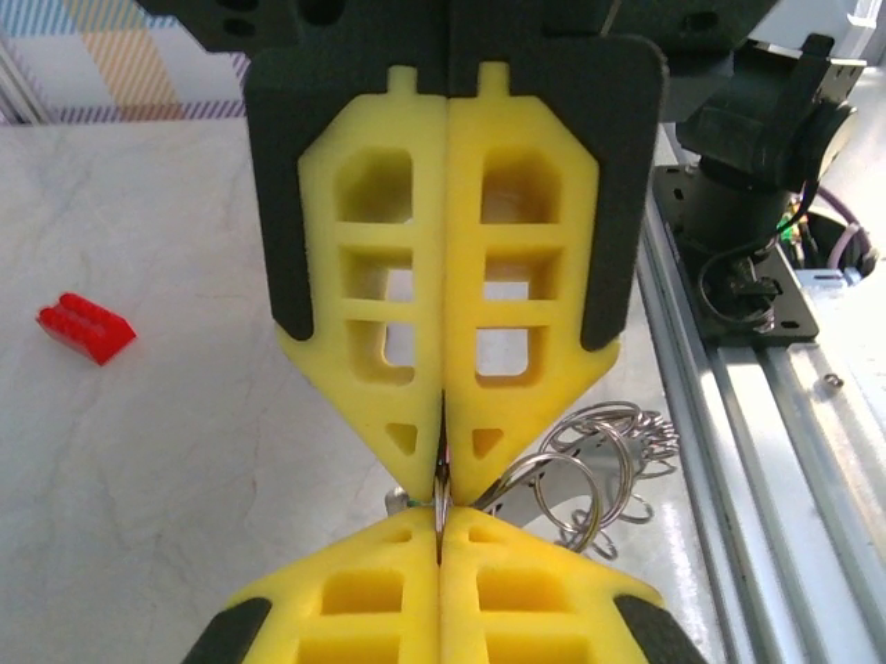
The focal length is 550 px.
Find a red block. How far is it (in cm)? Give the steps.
Location: (93, 331)
Endpoints: (73, 348), (98, 306)
Size in the image = sqrt((98 - 73)**2 + (348 - 306)**2) = 49 px
True size ~ 3.3 cm
Distance = focal length * true size / size in the image = 550 * 3.3 / 49 = 37.0 cm
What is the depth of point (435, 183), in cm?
7.0
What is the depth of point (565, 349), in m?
0.078
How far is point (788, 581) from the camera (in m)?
0.250
